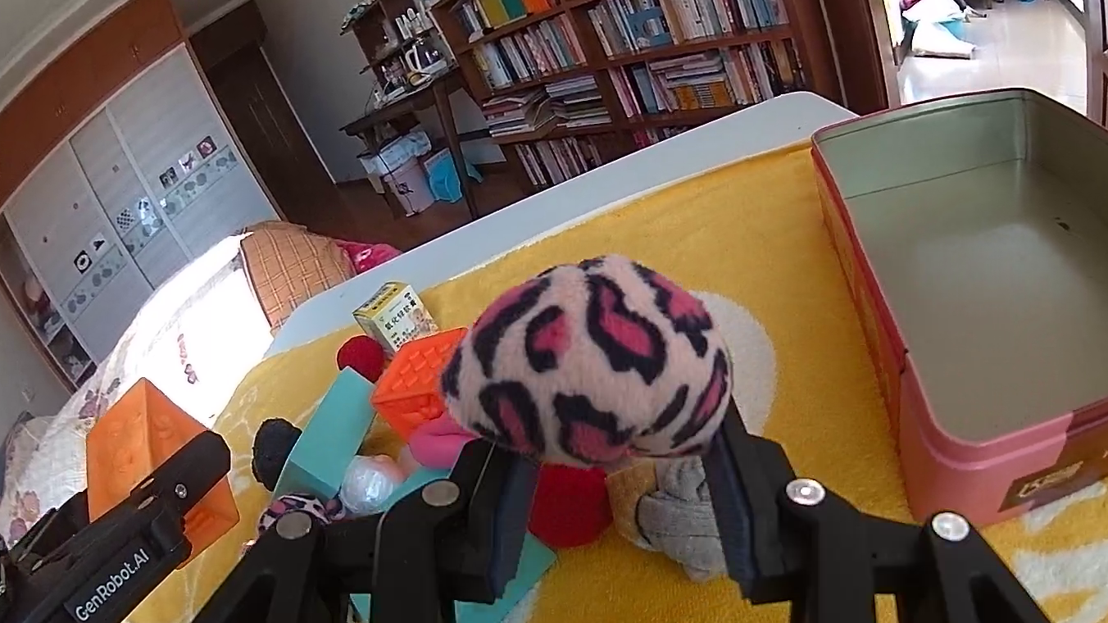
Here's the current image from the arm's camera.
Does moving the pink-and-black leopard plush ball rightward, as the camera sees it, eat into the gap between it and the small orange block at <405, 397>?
no

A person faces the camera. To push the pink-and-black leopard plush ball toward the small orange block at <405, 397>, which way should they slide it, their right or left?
right

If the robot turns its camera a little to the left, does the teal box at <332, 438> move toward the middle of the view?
yes

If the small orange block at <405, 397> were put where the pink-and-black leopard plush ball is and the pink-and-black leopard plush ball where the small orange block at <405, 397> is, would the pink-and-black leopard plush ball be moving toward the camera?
no

